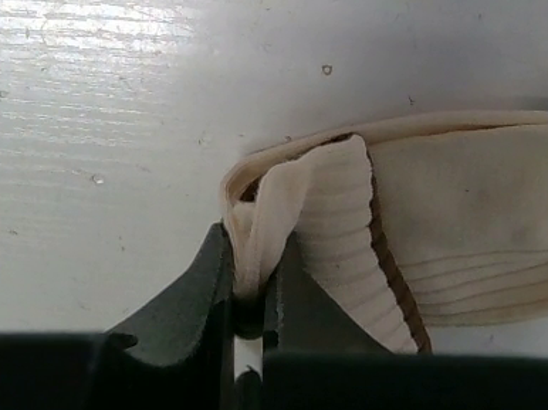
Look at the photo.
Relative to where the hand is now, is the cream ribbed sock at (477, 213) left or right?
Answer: My answer: right.
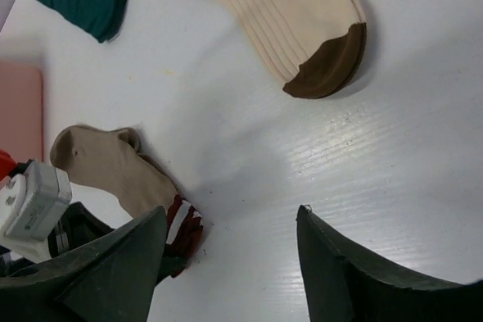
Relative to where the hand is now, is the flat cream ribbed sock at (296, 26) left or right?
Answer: My answer: right.
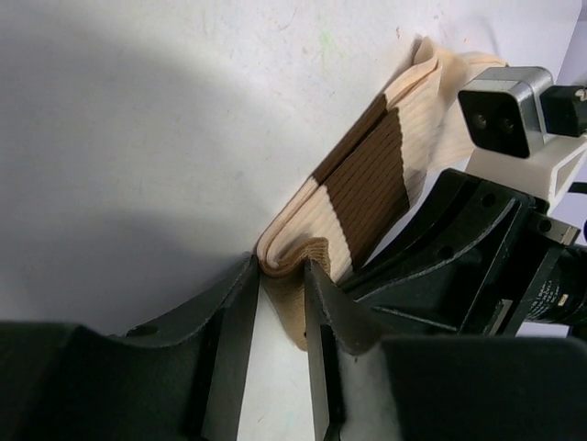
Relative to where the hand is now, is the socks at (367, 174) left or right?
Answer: My answer: right.
